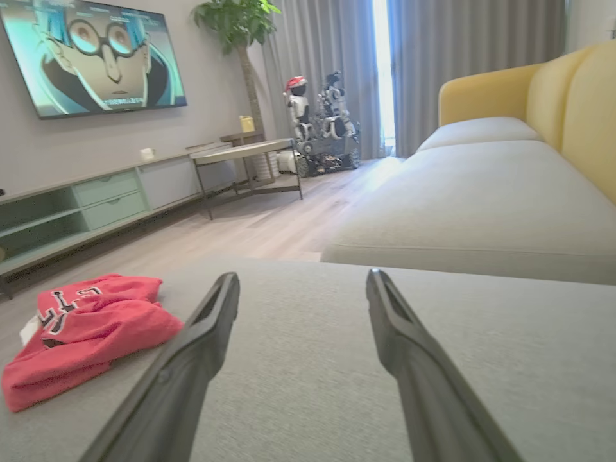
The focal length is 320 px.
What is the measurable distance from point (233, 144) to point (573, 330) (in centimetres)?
316.6

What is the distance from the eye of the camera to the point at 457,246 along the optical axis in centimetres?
55.4

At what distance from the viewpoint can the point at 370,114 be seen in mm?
3686

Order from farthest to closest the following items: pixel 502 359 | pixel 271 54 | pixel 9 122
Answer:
pixel 271 54
pixel 9 122
pixel 502 359

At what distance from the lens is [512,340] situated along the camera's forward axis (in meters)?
0.26

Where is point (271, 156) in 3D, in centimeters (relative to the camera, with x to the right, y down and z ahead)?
(-40.9, -83.4, 361.4)

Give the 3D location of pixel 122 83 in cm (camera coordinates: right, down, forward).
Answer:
(-138.4, -110.2, 237.0)

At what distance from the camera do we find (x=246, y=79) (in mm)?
3543

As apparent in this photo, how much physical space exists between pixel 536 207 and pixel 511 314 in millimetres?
406

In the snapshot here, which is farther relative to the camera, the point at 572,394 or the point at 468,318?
the point at 468,318

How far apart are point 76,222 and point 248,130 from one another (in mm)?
1827

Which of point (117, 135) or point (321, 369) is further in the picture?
point (117, 135)

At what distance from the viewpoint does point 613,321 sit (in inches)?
10.38

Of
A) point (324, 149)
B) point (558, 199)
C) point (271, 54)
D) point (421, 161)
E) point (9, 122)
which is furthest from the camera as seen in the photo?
point (271, 54)

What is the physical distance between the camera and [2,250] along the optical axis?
1.58 meters

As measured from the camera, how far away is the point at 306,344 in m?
0.30

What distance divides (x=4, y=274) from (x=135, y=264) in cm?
63.6

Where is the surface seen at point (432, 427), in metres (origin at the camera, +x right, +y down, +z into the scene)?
(0.024, 0.038, 0.059)

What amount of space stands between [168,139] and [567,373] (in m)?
3.05

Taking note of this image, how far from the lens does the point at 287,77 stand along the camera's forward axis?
395.4 centimetres

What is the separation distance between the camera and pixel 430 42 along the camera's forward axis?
3236mm

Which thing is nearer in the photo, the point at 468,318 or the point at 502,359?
the point at 502,359

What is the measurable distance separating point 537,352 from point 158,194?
249.4 centimetres
